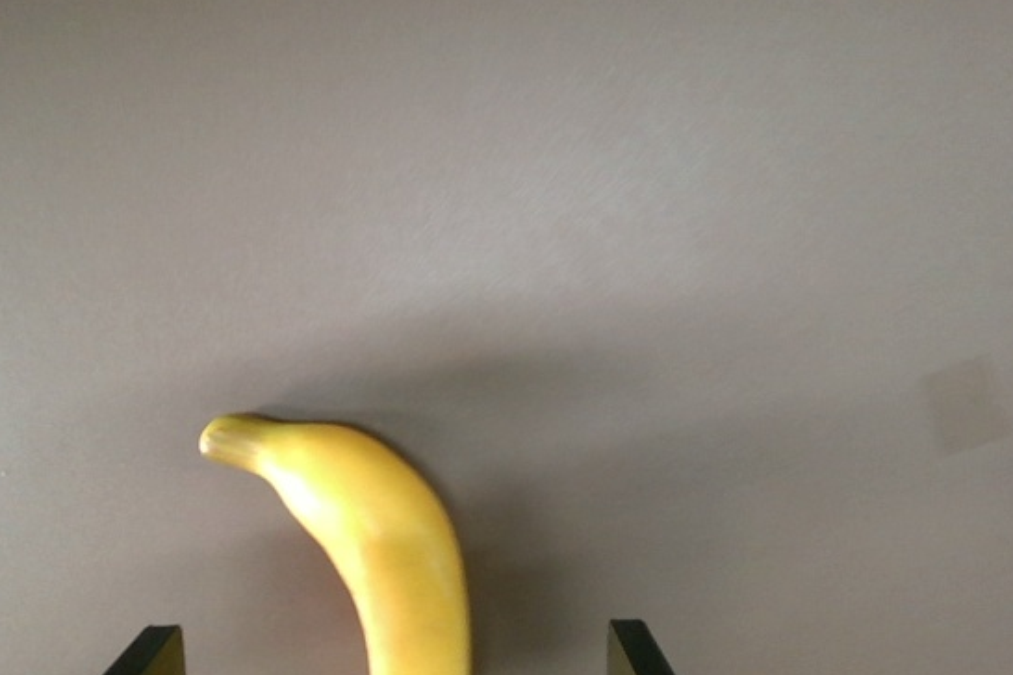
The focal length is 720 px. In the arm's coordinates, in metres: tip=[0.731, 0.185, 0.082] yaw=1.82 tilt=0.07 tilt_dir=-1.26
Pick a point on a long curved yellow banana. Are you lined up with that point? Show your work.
Long curved yellow banana: at (362, 503)
Where the gripper would land: (428, 541)
Error right in the image ≈ -0.021 m
Error up in the image ≈ 0.012 m
Image right, in the arm's axes = (cos(yaw), sin(yaw)) = (cos(1.82), sin(1.82)) = (-0.247, 0.969)
Image up, in the arm's axes = (-sin(yaw), cos(yaw)) = (-0.969, -0.247)
Move = error right * image right + error up * image up = -0.021 * (-0.247, 0.969) + 0.012 * (-0.969, -0.247) = (-0.006, -0.023) m
Target = tip + move = (0.731, 0.185) + (-0.006, -0.023) = (0.725, 0.162) m
Distance to move = sqrt((-0.006)^2 + (-0.023)^2) = 0.024 m
Lined up (within 0.02 m)? 0.024 >= 0.02, so no
